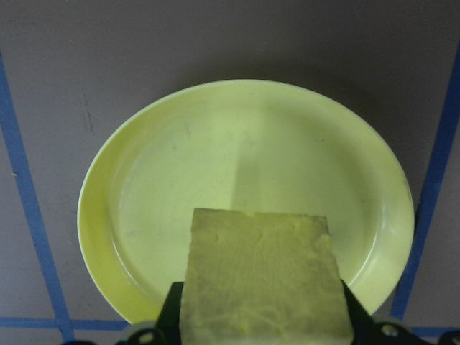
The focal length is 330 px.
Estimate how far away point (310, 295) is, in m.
0.12
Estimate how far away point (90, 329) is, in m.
0.25
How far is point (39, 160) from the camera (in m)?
0.19
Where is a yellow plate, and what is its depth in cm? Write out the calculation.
Pixel: (251, 145)
Edges: (78, 206), (409, 191)
Size in the image = sqrt((409 - 78)**2 + (206 - 191)**2) = 331 px
True size ~ 17.6 cm
Depth = focal length * true size / size in the image = 330 * 17.6 / 331 = 17.5 cm
